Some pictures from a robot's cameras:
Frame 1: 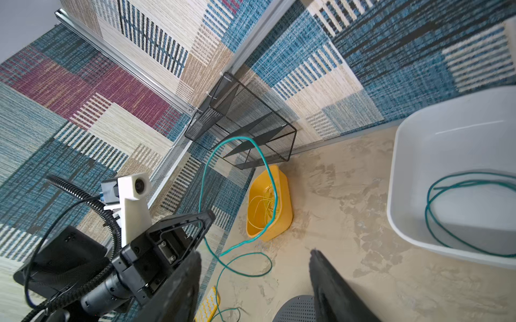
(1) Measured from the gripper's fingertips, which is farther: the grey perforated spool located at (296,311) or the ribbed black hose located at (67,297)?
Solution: The grey perforated spool
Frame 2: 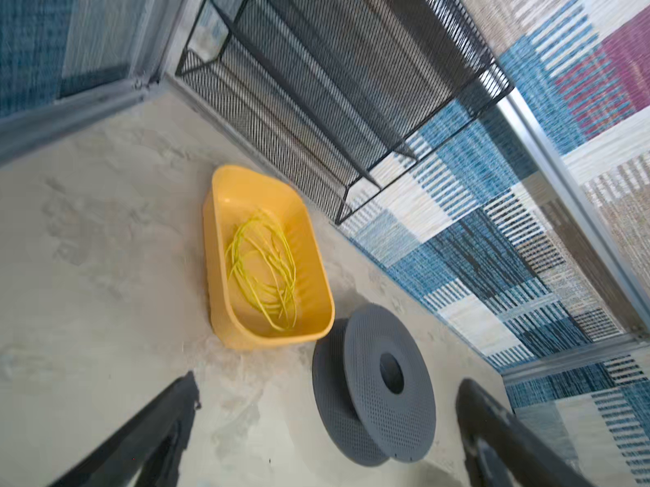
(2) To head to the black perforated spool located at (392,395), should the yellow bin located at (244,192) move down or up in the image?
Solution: Down
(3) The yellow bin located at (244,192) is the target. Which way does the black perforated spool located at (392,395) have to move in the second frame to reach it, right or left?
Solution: Left
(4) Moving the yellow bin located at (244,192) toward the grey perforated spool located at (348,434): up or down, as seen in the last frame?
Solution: Down
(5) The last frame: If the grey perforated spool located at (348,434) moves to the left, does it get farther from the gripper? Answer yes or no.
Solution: No
